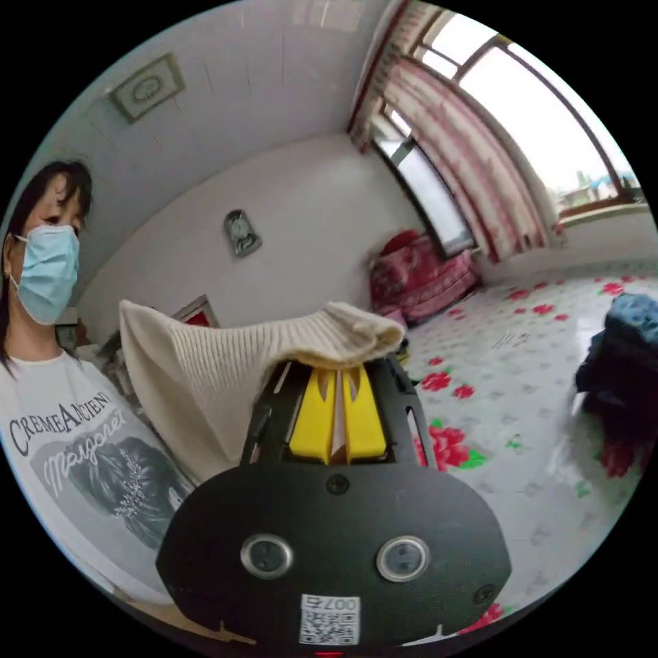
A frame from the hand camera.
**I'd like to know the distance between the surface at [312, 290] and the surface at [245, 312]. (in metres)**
0.704m

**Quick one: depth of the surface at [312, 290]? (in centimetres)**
183.7cm

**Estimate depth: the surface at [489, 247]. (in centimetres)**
118.0cm

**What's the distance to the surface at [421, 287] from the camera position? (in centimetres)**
142.2cm

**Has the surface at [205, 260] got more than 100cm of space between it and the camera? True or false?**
true

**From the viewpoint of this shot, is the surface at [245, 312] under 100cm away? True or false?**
false

